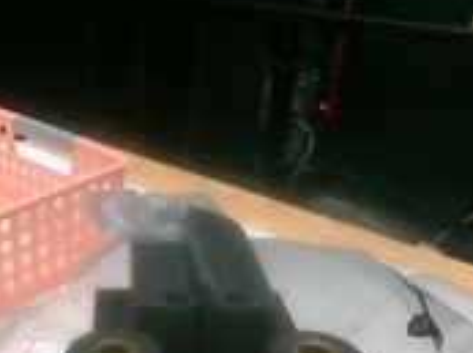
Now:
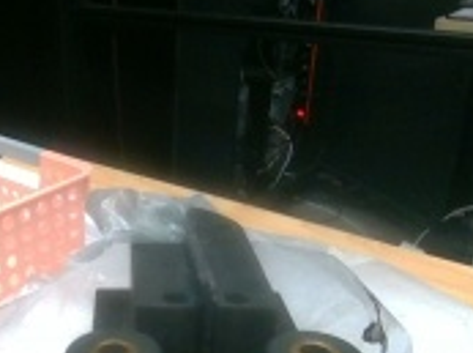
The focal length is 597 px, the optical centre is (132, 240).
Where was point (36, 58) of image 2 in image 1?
[60, 39]
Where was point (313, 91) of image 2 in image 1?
[337, 85]
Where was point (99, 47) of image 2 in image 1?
[124, 31]
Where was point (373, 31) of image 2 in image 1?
[408, 27]
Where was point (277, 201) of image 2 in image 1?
[295, 194]
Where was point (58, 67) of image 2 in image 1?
[82, 48]
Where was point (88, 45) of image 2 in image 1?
[113, 27]
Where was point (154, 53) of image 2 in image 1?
[179, 39]
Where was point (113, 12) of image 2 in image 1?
out of view
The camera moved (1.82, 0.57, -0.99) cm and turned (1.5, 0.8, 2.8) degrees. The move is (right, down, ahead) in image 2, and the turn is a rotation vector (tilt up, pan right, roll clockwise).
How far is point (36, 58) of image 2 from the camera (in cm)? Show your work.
Same point in image 1: (60, 39)
Lens distortion: small
Without the rotation = (60, 39) rotated by (-1.5, -0.8, -2.8) degrees = (43, 60)
Shift in x = 43 - 36 = 7 px, too small to triangulate
Depth ≈ 149.6 cm
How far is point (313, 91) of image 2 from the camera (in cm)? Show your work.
Same point in image 1: (337, 85)
Lens distortion: small
Without the rotation = (337, 85) rotated by (-1.5, -0.8, -2.8) degrees = (319, 93)
Shift in x = 319 - 313 = 6 px, too small to triangulate
Depth ≈ 207.2 cm
